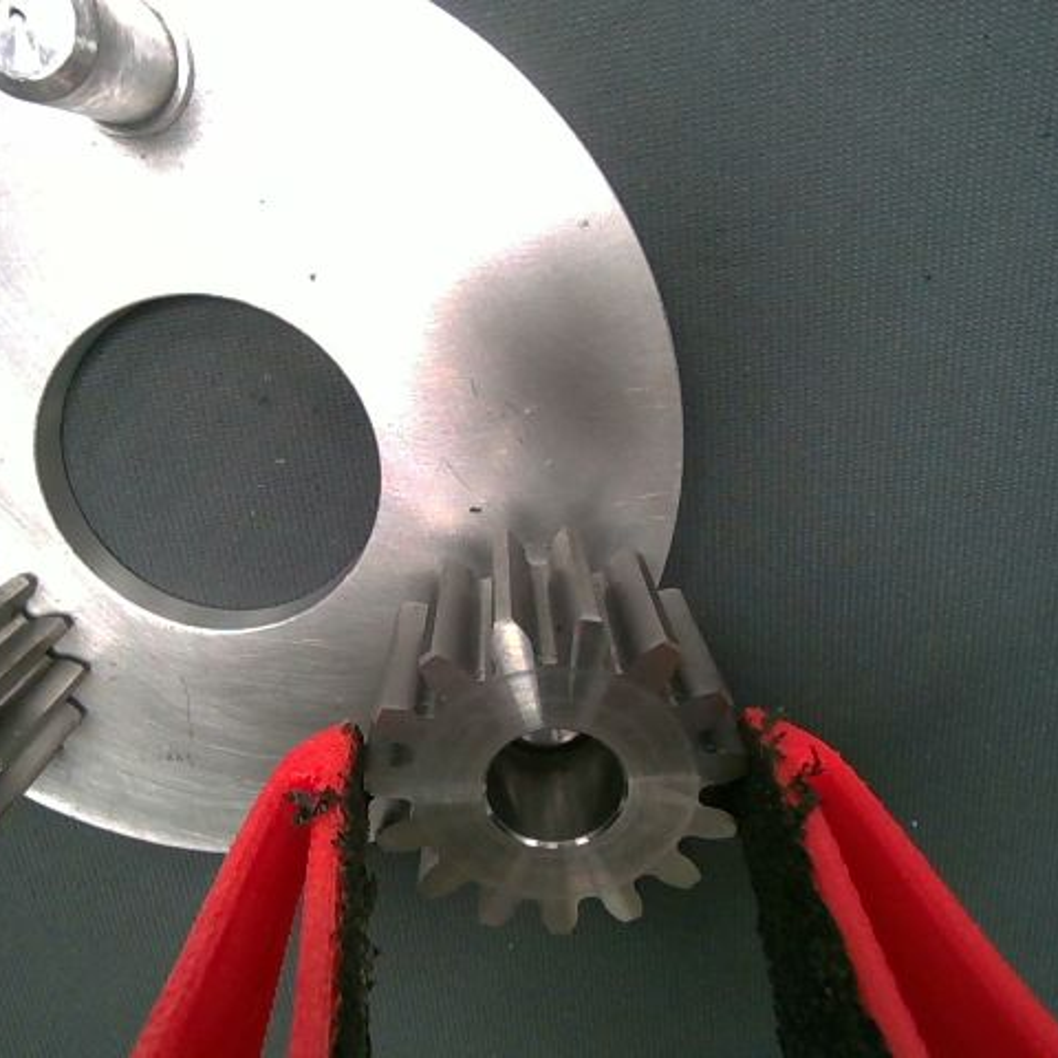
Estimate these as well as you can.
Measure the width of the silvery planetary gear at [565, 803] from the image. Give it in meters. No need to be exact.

0.04m

